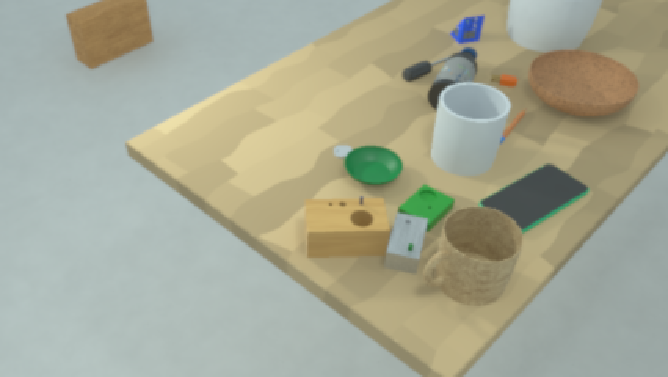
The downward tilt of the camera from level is 42 degrees.
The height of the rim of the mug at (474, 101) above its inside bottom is 9.1cm.
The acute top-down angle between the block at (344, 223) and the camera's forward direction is 83 degrees.
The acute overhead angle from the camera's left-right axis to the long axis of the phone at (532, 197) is 38 degrees.
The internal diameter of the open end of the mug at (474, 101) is 8.8cm.
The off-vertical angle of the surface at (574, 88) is 89 degrees.
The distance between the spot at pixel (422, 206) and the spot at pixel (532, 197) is 16.1cm.
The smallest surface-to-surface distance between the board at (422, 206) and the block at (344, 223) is 2.8cm.
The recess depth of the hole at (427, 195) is 0.5cm.
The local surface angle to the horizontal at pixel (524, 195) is 0 degrees.
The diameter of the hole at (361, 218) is 3.0cm.
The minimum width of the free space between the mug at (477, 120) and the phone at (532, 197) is 4.2cm.
